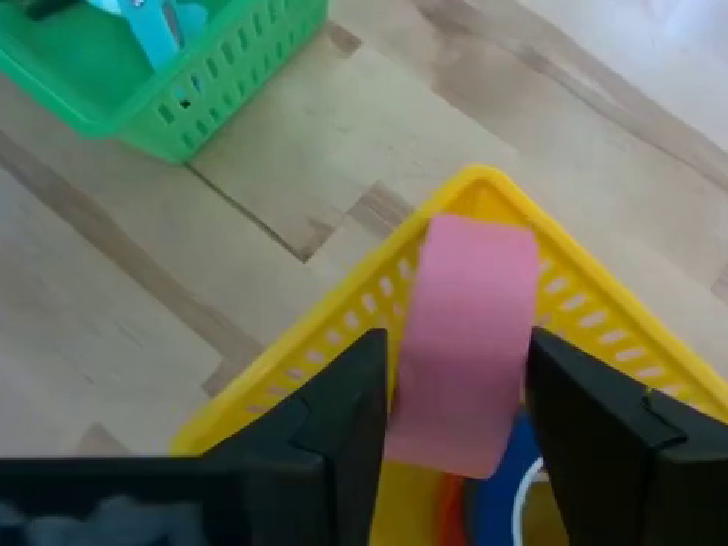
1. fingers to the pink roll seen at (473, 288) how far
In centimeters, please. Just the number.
2.0
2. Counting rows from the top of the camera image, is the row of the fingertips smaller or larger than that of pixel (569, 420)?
smaller
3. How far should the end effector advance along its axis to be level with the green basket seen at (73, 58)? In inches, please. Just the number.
4.8
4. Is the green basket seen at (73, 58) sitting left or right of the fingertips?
left
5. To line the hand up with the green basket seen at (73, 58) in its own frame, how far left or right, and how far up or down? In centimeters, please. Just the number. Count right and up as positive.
[-15.2, 6.7]
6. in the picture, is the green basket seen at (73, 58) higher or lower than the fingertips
higher
